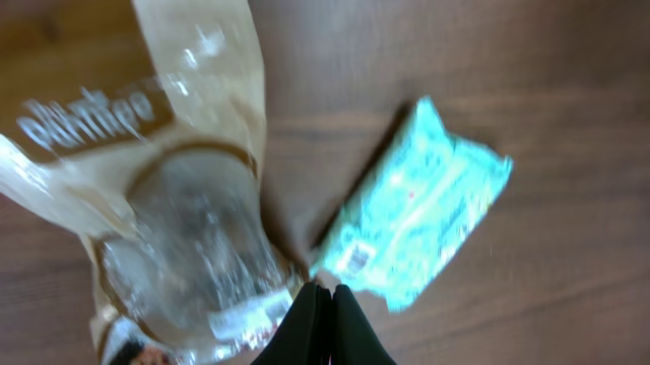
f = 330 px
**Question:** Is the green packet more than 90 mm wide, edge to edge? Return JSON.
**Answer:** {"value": false}

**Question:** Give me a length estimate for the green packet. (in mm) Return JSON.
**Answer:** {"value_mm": 118}

